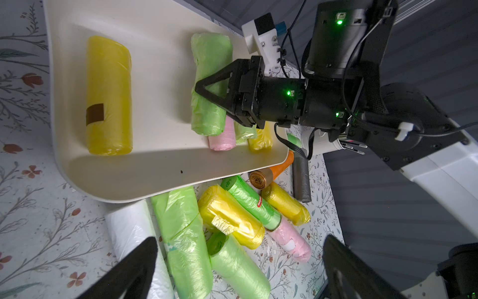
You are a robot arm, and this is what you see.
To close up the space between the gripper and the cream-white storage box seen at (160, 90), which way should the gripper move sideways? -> Left.
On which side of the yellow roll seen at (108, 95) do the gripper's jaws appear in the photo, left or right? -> Right.
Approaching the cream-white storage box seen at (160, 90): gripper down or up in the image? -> Up.
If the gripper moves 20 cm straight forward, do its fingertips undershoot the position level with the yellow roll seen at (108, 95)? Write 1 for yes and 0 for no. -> 0
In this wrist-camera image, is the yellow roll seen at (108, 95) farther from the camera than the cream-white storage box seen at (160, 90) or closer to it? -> Closer.
